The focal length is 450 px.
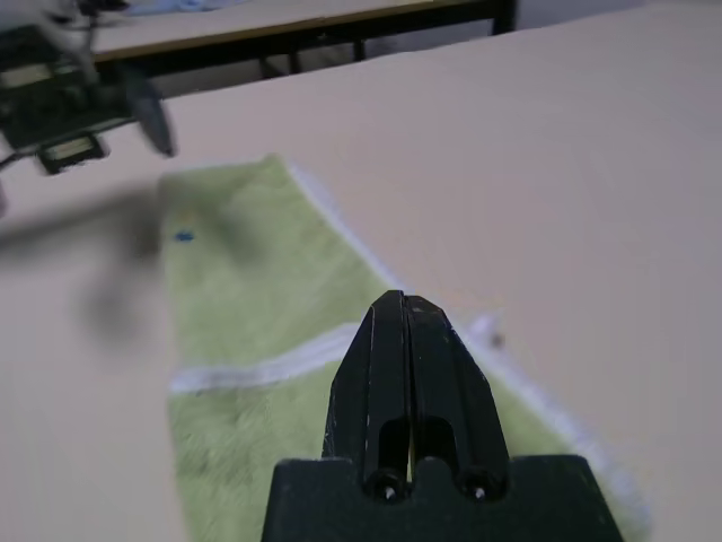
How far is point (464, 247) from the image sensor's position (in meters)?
0.28

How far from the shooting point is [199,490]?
0.567ft

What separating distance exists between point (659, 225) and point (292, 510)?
0.32 metres

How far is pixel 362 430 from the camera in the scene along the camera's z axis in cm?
7.7

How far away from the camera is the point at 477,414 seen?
80 mm

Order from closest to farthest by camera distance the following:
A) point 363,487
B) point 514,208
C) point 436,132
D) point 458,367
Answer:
point 363,487
point 458,367
point 514,208
point 436,132

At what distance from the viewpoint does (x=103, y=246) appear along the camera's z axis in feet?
1.06

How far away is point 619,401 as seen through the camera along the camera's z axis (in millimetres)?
192

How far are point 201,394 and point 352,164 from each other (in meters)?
0.25

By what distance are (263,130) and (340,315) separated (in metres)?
0.31

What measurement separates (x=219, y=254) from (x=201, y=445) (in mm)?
136

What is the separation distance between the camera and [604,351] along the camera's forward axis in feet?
0.70

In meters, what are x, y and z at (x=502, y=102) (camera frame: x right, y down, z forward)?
(0.161, -0.185, 0.484)

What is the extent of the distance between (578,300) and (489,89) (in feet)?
1.18

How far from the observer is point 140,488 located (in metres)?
0.18

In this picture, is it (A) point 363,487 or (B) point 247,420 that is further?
(B) point 247,420

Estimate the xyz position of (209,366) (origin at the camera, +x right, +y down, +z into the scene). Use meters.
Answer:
(-0.072, 0.047, 0.218)

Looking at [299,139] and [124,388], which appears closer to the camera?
[124,388]

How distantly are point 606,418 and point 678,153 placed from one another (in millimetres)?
289

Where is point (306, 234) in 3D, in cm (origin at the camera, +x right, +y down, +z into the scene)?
(-3.3, -2.4, 29.6)

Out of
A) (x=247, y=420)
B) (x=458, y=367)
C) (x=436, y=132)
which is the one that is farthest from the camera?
(x=436, y=132)

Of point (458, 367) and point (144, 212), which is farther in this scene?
point (144, 212)

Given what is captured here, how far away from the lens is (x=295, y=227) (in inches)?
11.98
